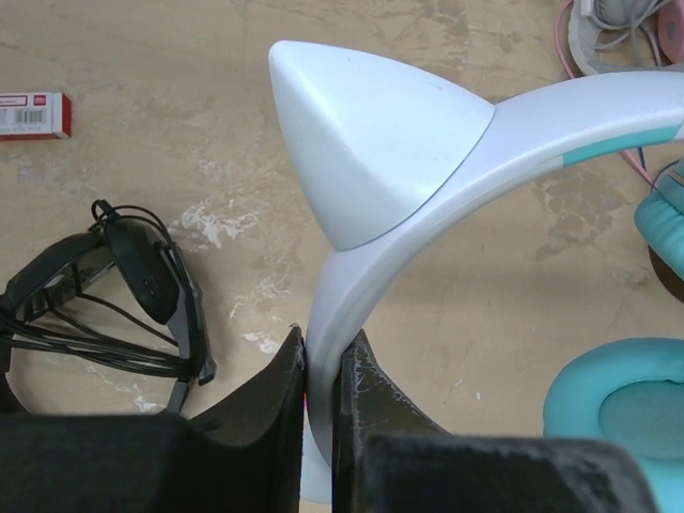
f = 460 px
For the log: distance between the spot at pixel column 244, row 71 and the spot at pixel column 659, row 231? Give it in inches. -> About 15.9 in.
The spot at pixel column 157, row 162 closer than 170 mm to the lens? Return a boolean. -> False
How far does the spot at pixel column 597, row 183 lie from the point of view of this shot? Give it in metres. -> About 0.449 m.
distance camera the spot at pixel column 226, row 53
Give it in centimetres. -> About 44.1 cm.
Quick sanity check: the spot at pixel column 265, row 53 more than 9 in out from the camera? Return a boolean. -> True
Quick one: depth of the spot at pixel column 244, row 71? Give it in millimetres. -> About 440 mm.
